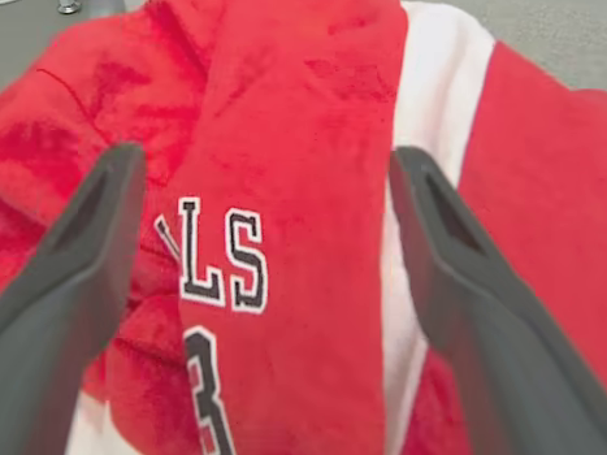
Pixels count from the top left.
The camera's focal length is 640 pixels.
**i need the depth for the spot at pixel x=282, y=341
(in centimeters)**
14.7 centimeters

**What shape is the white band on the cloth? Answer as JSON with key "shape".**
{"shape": "long strip"}

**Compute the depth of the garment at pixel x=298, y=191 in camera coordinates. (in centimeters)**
16.8 centimeters

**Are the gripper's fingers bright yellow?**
No, they're dark grey.

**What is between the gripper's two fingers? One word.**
Fabric

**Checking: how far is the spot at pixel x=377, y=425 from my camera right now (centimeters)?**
13.3 centimeters

